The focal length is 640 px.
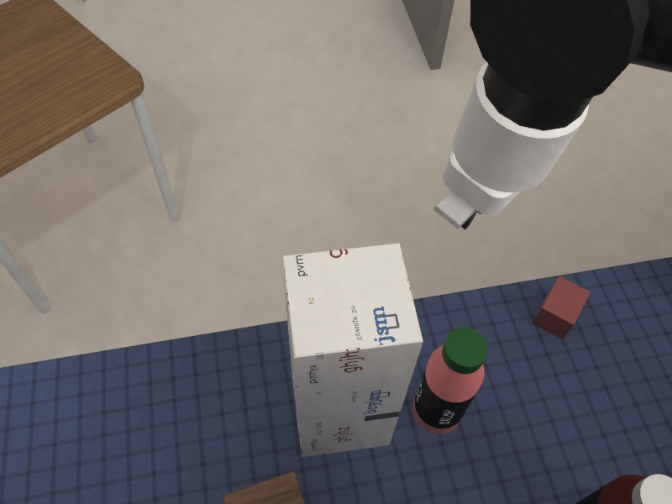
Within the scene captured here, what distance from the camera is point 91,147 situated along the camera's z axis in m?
1.776

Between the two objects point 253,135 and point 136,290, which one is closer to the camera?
point 136,290

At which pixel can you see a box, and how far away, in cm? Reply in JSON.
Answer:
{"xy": [349, 345], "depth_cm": 36.1}

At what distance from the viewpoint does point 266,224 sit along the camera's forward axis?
164.7 centimetres

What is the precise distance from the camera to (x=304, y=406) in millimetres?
426

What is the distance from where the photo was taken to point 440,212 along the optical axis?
0.414 meters

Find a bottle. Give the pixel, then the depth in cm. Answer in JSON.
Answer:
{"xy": [450, 380], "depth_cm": 45.7}

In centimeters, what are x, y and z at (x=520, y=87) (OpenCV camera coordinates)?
(8.8, -7.9, 30.4)

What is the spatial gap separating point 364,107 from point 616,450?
148.6 centimetres

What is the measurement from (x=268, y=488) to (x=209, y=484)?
0.251 feet

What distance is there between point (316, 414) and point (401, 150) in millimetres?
1427

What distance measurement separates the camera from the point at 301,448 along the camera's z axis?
1.663 ft

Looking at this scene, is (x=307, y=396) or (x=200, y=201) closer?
(x=307, y=396)

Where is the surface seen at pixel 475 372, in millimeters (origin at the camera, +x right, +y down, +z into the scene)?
(100, 86, 453)

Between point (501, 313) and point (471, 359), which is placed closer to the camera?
point (471, 359)

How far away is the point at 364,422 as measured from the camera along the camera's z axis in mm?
474

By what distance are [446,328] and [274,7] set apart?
1.806 m

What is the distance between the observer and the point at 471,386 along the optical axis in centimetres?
46.1

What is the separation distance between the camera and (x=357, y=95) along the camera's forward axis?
6.283ft

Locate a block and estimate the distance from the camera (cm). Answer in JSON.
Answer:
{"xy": [561, 307], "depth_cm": 57.4}
